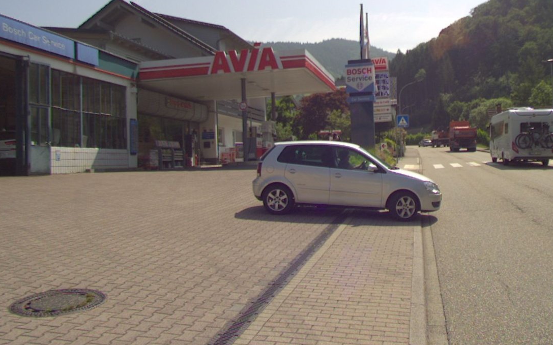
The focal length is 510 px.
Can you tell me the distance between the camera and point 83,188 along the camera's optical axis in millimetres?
13356

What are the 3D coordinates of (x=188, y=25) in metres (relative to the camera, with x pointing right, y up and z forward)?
(-5.65, 9.37, 33.46)

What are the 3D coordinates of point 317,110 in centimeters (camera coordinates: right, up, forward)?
(457, 656, 5476)

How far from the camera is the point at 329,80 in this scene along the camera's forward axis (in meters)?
27.5

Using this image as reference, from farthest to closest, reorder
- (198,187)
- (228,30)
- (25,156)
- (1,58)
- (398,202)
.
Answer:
1. (228,30)
2. (1,58)
3. (25,156)
4. (198,187)
5. (398,202)

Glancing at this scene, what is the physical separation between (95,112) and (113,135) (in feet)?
4.49

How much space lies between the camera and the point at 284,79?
24527 mm

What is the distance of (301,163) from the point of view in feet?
32.7

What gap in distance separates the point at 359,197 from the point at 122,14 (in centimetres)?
2752

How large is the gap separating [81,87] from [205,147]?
11630 mm

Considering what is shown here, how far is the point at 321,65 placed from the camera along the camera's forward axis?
25.3 m

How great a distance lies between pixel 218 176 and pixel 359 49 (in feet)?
31.0

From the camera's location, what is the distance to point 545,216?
893 centimetres

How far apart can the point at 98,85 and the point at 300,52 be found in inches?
371

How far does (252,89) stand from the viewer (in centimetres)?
2717

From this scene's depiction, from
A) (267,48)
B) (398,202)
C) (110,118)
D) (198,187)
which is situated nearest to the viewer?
(398,202)

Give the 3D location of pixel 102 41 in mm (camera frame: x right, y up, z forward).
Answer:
(-7950, 5917, 24166)

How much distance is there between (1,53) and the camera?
16.6 m

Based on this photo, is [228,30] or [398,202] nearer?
[398,202]

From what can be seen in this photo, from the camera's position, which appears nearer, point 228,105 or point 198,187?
point 198,187

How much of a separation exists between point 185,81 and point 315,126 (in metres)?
38.4

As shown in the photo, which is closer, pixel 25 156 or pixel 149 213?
pixel 149 213

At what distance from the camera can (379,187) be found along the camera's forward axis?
9.60 m
